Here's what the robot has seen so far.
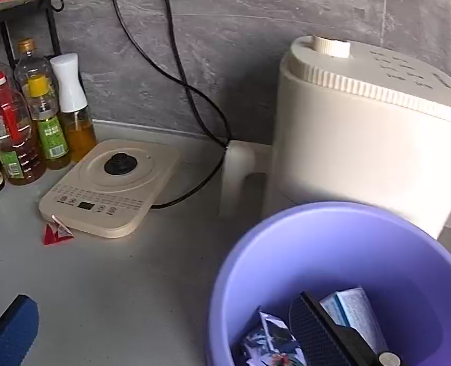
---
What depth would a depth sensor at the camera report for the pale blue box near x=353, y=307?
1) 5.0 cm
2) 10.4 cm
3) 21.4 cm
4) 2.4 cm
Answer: 3) 21.4 cm
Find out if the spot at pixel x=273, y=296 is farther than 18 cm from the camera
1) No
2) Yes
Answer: 2) Yes
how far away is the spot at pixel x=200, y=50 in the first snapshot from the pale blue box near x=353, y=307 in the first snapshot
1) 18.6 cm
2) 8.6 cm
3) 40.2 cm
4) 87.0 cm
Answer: 3) 40.2 cm
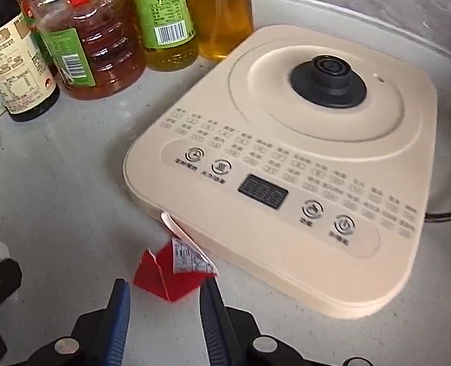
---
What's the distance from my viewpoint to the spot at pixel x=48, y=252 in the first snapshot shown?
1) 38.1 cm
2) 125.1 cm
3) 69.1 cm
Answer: 1) 38.1 cm
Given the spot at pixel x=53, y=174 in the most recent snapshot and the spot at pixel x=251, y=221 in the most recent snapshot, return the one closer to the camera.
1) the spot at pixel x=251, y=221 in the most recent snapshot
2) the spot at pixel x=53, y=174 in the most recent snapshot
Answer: 1) the spot at pixel x=251, y=221 in the most recent snapshot
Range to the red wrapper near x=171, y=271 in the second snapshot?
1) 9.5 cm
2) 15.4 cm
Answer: 2) 15.4 cm
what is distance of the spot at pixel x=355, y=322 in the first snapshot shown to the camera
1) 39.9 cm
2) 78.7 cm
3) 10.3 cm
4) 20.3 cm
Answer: 4) 20.3 cm
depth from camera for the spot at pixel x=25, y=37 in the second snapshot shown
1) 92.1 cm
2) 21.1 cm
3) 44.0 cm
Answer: 2) 21.1 cm
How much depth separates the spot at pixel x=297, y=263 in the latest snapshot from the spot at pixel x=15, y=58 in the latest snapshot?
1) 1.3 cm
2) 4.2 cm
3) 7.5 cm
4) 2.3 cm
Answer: 3) 7.5 cm
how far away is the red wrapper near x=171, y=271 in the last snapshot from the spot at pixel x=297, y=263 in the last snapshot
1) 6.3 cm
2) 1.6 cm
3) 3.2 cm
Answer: 1) 6.3 cm
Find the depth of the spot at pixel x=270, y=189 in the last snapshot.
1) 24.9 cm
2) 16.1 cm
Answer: 2) 16.1 cm
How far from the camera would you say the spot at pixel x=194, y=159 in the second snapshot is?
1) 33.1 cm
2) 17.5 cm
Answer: 2) 17.5 cm
